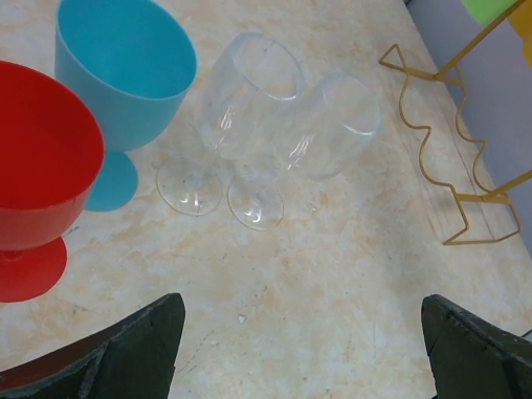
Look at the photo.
Would cropping away the left half of the photo leave the red cup in it?
Answer: no
Relative to the red cup, which way, left or right in the camera view, is the gripper's sideways misalignment?
Answer: right
